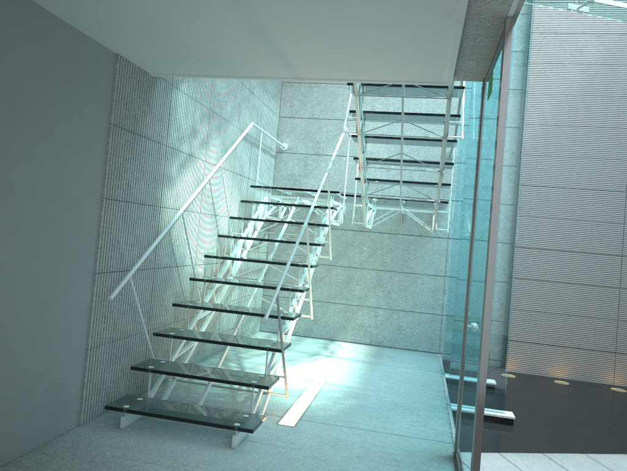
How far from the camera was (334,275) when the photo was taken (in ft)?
19.5

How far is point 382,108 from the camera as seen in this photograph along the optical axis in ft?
19.5

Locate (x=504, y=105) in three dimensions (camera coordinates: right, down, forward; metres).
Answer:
(0.75, -0.44, 2.14)

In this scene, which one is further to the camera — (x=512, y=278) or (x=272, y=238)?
(x=272, y=238)

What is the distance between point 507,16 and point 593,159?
12.3 ft

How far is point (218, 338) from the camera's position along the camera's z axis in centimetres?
336

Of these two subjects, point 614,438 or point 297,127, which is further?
point 297,127

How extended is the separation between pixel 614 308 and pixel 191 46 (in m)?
4.66

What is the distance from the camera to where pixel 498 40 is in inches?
94.8

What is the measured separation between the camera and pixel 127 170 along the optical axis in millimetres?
3135

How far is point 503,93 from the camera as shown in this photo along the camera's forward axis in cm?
214

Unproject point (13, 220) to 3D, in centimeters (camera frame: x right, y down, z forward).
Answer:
(-128, 2, 231)

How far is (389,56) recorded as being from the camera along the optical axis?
2.62 m

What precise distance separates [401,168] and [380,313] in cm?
210

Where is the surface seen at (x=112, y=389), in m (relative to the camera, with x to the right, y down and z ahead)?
(-1.17, 1.00, 3.16)

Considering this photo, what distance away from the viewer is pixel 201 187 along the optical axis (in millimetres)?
3935

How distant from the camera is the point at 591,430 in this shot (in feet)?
12.3

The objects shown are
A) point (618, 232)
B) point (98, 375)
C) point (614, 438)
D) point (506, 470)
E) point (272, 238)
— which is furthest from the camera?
point (272, 238)

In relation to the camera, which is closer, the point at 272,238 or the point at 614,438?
the point at 614,438

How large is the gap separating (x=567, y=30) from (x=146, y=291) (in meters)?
4.76

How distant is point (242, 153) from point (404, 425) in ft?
9.25

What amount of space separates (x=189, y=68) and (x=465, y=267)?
2001mm

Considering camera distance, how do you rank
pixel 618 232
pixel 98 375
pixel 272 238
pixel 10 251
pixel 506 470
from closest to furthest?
1. pixel 10 251
2. pixel 506 470
3. pixel 98 375
4. pixel 618 232
5. pixel 272 238
